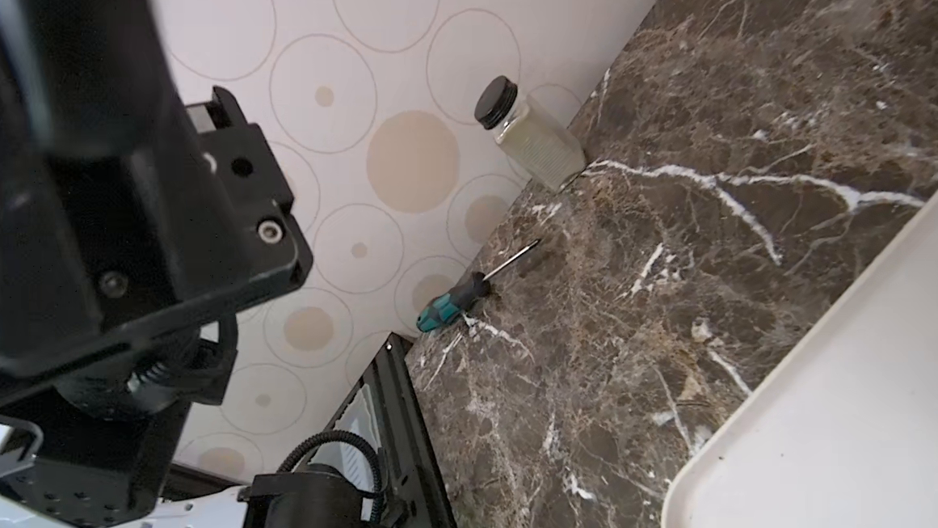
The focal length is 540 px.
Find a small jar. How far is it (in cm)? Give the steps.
Position in the image: (523, 135)
Edge pixels: (483, 93), (574, 177)
Span in pixels = √((574 − 483)² + (177 − 93)²) = 124 px
Actual span ≈ 11.0 cm
Distance from the camera = focal length × actual span / span in pixels = 540 × 11.0 / 124 = 47.9 cm
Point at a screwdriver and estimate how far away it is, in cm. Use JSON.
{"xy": [465, 290], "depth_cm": 54.6}
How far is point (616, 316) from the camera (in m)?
0.397
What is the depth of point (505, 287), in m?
0.530
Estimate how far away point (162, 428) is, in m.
0.216
